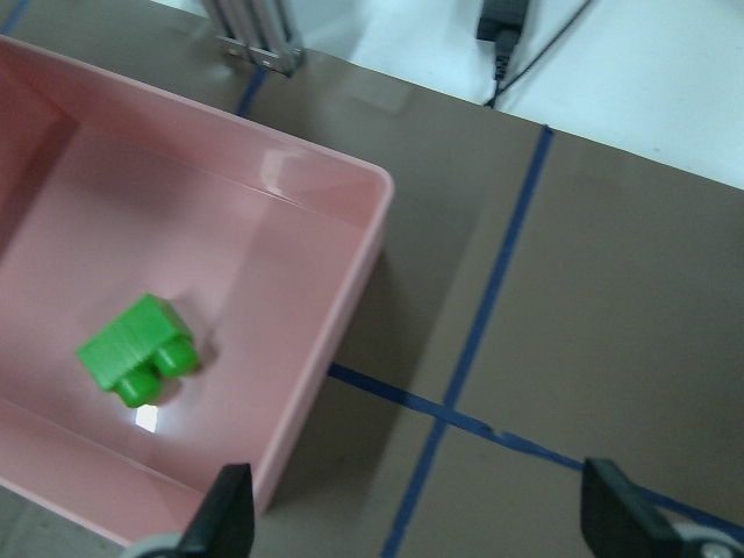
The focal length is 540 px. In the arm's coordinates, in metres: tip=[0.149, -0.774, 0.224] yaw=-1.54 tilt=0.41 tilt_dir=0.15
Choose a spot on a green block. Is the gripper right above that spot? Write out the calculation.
Green block: at (148, 342)
Going straight down, the gripper lands at: (412, 456)
Error right in the image ≈ -0.175 m
Error up in the image ≈ 0.077 m
Image right, in the arm's axes = (cos(yaw), sin(yaw)) = (cos(-1.54), sin(-1.54)) = (0.031, -1.000)
Image up, in the arm's axes = (-sin(yaw), cos(yaw)) = (1.000, 0.031)
Move = error right · image right + error up · image up = -0.175 · (0.031, -1.000) + 0.077 · (1.000, 0.031) = (0.072, 0.177) m
New position = tip + move = (0.149, -0.774) + (0.072, 0.177) = (0.221, -0.597) m
Length of the move = √(0.072² + 0.177²) = 0.191 m
Lined up (within 0.02 m)? 0.191 ≥ 0.02, so no
